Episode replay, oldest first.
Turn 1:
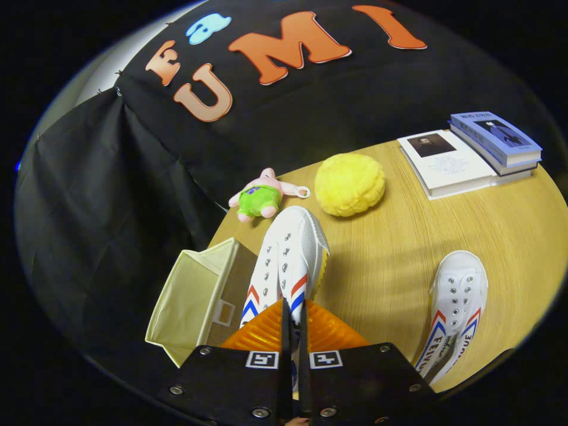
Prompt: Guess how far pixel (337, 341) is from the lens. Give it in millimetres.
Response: ~75 mm.

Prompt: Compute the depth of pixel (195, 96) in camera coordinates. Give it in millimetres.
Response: ~716 mm.

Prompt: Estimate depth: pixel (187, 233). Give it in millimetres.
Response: ~1071 mm.

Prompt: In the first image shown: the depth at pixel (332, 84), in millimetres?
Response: ~524 mm.

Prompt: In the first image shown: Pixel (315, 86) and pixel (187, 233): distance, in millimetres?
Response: ~1086 mm.

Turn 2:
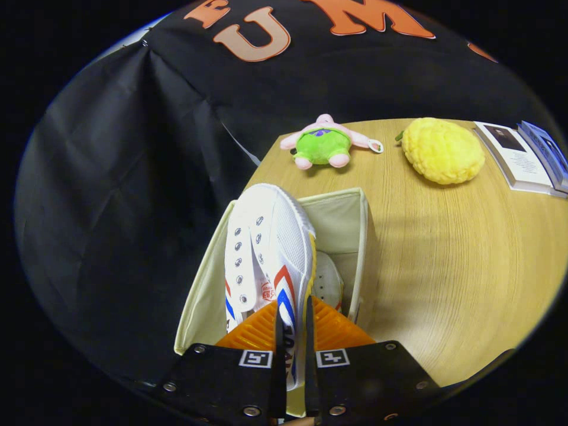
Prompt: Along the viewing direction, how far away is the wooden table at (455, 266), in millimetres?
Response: ~203 mm.

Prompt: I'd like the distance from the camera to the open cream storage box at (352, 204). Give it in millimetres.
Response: ~197 mm.

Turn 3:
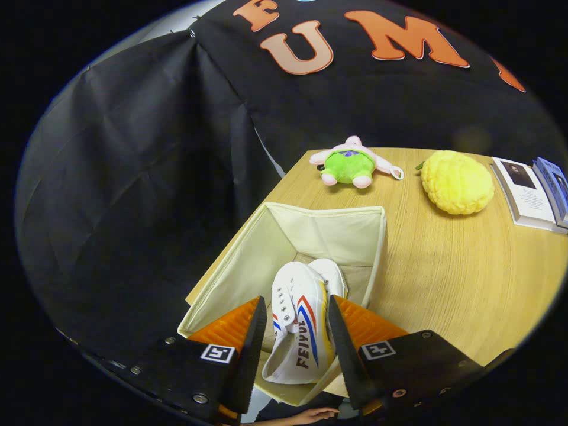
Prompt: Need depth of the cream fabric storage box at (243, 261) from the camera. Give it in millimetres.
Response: ~278 mm.

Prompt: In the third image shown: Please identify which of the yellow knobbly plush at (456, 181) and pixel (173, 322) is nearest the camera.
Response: The yellow knobbly plush at (456, 181).

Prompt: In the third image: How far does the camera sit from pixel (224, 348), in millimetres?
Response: ~65 mm.

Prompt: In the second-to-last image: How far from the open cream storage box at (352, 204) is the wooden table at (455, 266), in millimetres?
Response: ~222 mm.

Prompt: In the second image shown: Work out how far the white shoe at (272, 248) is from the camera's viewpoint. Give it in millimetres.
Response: ~137 mm.

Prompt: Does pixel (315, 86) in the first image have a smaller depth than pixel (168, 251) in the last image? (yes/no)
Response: Yes.

